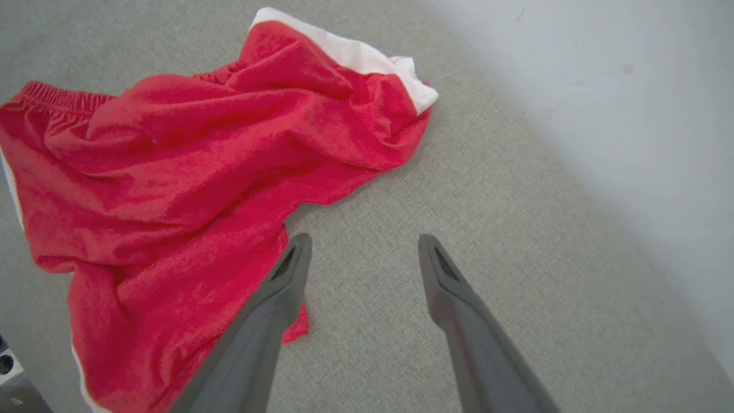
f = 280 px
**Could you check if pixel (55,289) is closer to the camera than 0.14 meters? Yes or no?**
No.

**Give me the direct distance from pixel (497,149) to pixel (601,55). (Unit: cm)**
14.3 centimeters.

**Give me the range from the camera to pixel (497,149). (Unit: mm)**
278 millimeters.

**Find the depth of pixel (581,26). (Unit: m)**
0.270 meters.

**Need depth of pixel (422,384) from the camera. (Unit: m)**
0.216 meters.

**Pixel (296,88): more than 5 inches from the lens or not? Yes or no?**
Yes.

